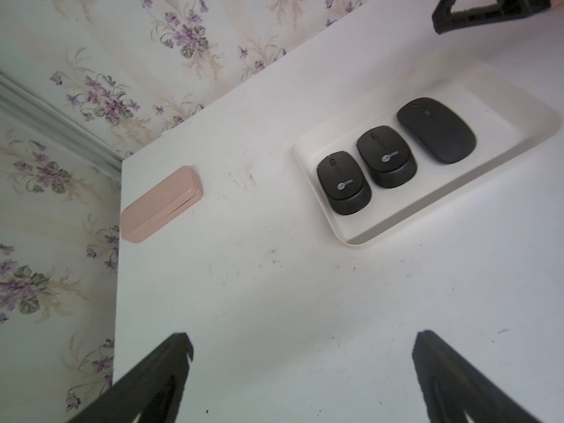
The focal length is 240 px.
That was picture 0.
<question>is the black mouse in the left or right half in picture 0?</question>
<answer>right</answer>
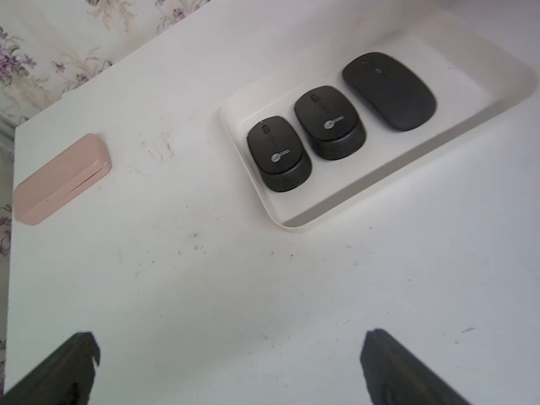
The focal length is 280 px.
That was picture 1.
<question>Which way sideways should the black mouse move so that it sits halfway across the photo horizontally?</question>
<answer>left</answer>
